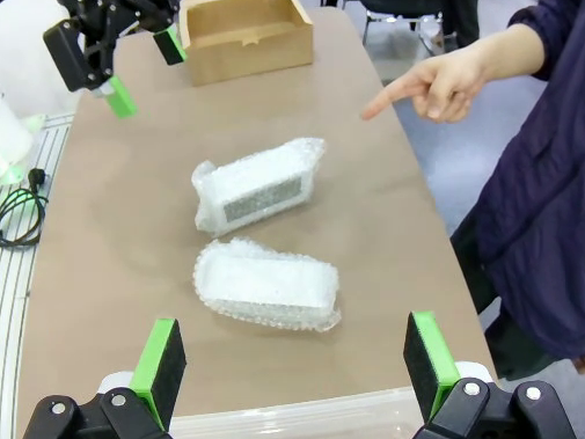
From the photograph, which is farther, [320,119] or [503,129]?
[503,129]

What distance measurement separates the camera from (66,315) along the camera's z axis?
500mm

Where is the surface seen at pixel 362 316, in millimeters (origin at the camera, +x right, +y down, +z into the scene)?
(83, 117, 492)

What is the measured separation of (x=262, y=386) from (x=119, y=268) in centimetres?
25.3

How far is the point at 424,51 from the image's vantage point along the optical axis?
7.756 feet

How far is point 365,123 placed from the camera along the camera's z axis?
26.93 inches

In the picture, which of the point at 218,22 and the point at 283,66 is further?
the point at 218,22

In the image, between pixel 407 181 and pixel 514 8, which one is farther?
pixel 514 8

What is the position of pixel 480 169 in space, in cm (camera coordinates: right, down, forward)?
(86.6, -22.5, 180.8)

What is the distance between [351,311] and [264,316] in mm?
112

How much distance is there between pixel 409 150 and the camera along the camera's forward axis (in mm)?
646

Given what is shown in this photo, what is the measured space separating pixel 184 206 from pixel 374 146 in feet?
1.006

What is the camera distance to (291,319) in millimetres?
443

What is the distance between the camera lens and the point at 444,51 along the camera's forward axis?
2.361m

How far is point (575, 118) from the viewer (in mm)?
410

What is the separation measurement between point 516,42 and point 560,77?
2.92 inches

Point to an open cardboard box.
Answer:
(243, 29)

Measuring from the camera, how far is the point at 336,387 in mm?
444
